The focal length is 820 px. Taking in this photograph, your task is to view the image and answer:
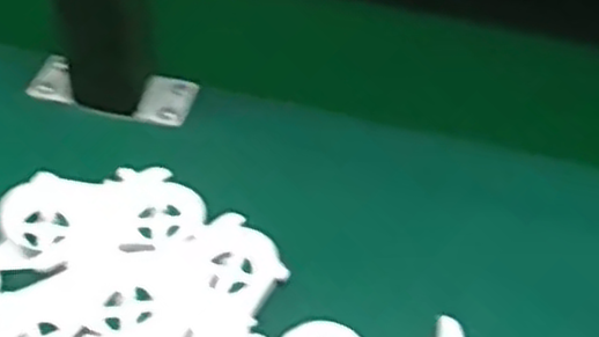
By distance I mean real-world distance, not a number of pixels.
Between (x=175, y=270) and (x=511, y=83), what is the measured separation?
0.30 meters

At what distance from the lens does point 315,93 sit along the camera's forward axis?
0.63 m

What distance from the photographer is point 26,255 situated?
1.485 ft

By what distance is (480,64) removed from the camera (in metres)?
0.62

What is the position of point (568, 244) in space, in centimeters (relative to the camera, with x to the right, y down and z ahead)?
(18.8, 5.3, 56.7)

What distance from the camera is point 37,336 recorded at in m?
0.43

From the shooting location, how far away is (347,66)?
0.62m

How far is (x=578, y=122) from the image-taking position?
595 mm

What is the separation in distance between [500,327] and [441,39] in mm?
220

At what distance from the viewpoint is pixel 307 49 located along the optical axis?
0.62m

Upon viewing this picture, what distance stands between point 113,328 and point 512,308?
28.5 centimetres

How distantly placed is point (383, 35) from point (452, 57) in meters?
0.06

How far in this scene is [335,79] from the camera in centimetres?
62.3

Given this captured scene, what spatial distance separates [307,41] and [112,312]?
0.889 feet

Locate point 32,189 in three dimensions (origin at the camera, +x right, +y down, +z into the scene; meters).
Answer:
(-0.150, 0.011, 0.470)

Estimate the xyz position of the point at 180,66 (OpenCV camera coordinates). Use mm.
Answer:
(-88, -76, 610)

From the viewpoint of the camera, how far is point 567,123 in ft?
1.95
